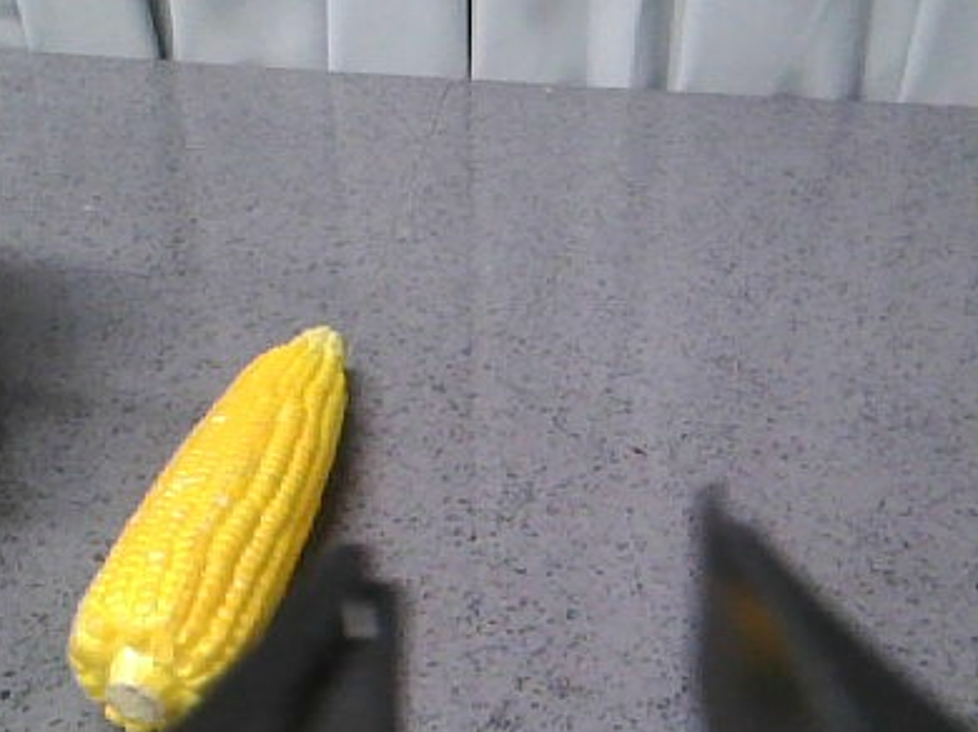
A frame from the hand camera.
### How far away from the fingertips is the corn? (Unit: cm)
25 centimeters.

